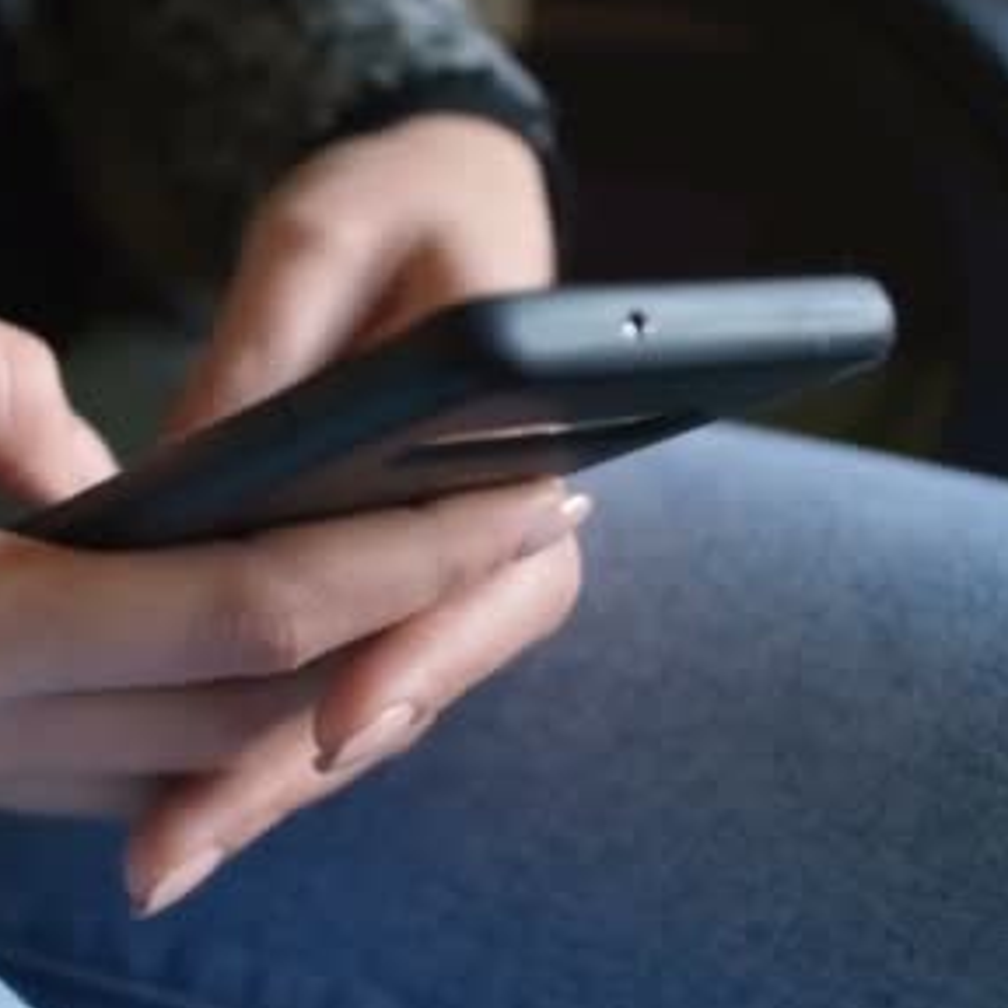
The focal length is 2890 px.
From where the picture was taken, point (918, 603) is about 0.510 m away.
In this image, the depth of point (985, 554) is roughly 0.519 m.
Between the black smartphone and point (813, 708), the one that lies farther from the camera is point (813, 708).
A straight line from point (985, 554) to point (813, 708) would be 0.048 m long.
